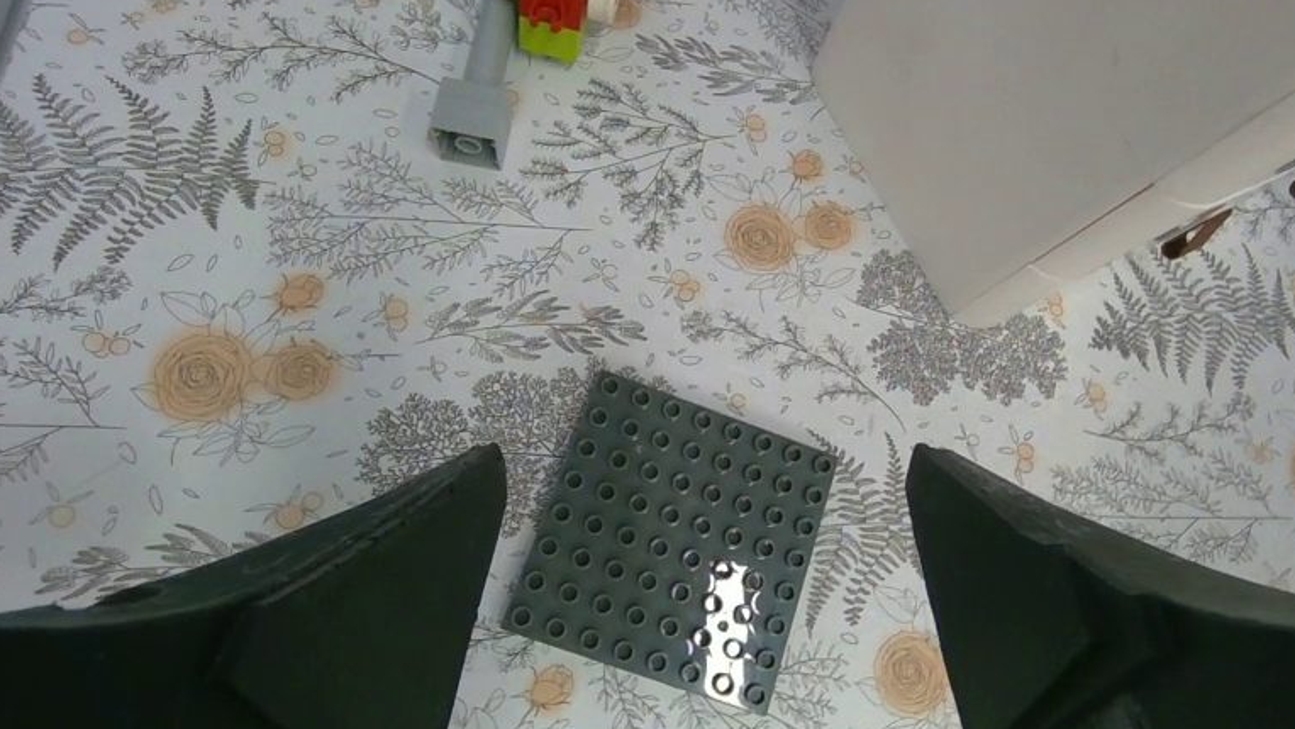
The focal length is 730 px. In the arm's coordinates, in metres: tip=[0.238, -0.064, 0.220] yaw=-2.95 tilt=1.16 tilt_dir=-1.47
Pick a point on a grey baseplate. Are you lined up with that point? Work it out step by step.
Grey baseplate: pixel (678, 551)
Going straight down, the gripper lands at: (626, 528)
Offset right in the picture ≈ 0.026 m
Offset up in the picture ≈ -0.010 m
Picture right, in the arm's axes = (cos(yaw), sin(yaw)) = (cos(-2.95), sin(-2.95)) = (-0.982, -0.190)
Picture up, in the arm's axes = (-sin(yaw), cos(yaw)) = (0.190, -0.982)
Move = offset right * picture right + offset up * picture up = 0.026 * (-0.982, -0.190) + (-0.010) * (0.190, -0.982) = (-0.027, 0.005) m
Target = tip + move = (0.238, -0.064) + (-0.027, 0.005) = (0.211, -0.059) m
Length of the move = sqrt((-0.027)^2 + 0.005^2) = 0.027 m
Lined up (within 0.02 m)? 0.027 >= 0.02, so no
